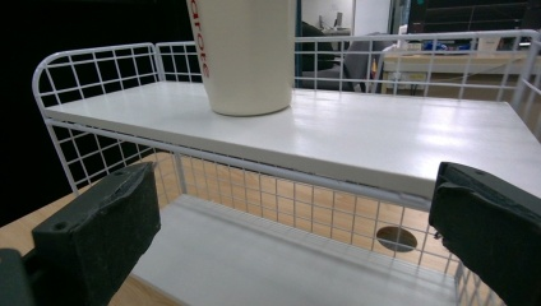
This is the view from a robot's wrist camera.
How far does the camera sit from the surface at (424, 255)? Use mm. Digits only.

330

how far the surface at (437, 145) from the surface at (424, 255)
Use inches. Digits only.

9

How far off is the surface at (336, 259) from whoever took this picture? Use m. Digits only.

0.32

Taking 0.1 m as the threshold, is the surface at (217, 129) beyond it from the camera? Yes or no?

Yes.

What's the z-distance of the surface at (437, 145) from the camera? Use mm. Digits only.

150

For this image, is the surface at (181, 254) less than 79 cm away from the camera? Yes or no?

Yes.

